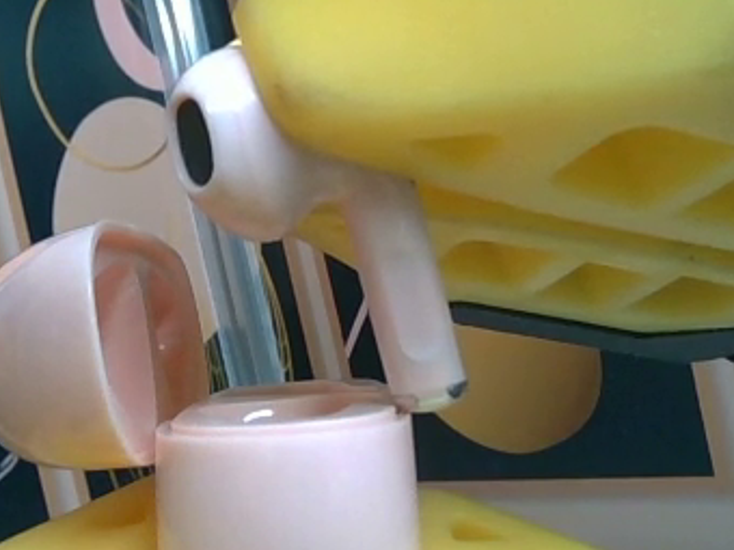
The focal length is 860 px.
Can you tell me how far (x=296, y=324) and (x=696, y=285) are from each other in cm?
78.2

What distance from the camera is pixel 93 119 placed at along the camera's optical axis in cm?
74.6

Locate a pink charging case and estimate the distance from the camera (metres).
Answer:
[288,505], 0.060 metres

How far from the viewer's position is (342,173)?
0.066 metres

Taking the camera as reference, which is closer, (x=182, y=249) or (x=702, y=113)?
(x=702, y=113)

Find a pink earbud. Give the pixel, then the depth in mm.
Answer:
(257, 149), 62 mm

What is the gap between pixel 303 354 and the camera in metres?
0.869

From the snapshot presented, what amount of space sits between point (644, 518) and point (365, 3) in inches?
29.82

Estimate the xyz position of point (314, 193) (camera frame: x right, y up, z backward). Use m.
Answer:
(-0.004, 0.006, -0.066)

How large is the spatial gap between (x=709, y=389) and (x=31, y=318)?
2.322 feet

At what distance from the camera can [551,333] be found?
10.2 cm

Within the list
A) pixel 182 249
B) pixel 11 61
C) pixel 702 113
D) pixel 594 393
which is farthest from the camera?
pixel 182 249

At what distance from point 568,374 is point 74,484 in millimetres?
421

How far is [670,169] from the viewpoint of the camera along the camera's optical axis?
2.64 inches

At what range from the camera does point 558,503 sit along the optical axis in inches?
30.61

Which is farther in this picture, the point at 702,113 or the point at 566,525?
the point at 566,525

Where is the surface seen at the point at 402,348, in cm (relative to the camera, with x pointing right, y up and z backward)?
(0.3, -0.6, -6.9)

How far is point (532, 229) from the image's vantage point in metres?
0.078

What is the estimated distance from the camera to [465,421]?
80.7 centimetres
